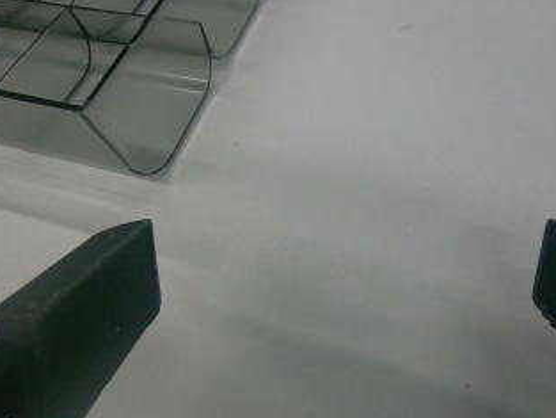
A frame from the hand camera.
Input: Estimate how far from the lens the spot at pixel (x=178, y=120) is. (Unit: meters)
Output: That's 0.155 m.
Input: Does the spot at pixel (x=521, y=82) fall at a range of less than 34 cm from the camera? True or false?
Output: True.
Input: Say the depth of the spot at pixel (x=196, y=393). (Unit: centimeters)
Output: 11.1 cm from the camera.
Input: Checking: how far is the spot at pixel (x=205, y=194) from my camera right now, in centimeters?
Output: The camera is 14.2 cm from the spot at pixel (x=205, y=194).
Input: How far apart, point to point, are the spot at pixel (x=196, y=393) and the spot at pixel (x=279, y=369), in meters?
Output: The distance is about 0.024 m.
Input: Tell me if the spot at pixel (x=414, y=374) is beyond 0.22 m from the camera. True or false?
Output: False.
